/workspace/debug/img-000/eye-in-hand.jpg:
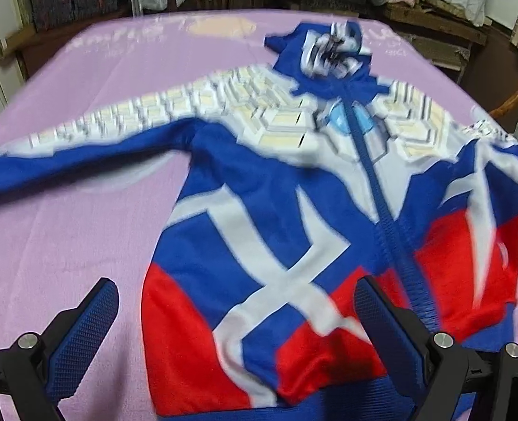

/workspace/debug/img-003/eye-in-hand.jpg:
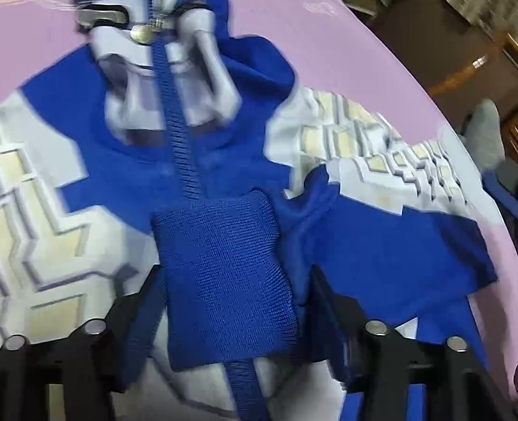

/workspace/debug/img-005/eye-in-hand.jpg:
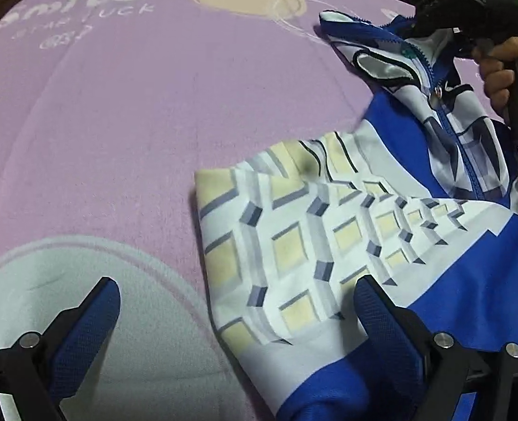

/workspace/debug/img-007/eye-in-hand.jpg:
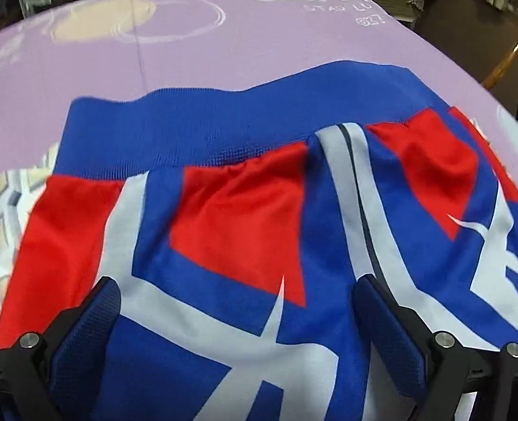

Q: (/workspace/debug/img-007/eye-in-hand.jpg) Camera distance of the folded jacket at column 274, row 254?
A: 11.3 centimetres
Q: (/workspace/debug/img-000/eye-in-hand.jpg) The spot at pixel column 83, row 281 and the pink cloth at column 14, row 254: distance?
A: 8.0 centimetres
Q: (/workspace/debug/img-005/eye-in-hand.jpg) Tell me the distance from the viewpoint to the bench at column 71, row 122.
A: 16.0 centimetres
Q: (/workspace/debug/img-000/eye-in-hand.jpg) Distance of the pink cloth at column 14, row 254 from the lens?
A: 17.3 centimetres
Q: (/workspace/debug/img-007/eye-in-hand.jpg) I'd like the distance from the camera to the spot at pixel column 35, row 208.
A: 10.9 centimetres
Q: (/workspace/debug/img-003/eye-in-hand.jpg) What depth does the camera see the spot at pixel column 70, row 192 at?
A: 11.7 centimetres
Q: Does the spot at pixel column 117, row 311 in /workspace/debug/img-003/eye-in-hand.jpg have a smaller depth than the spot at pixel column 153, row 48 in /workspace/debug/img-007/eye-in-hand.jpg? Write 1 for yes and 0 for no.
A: 1
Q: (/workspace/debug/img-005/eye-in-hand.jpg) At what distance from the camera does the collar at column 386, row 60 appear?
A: 22.0 centimetres
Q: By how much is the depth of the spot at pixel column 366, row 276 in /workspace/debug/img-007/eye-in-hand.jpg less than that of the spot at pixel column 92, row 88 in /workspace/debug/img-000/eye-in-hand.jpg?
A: 25.1 centimetres
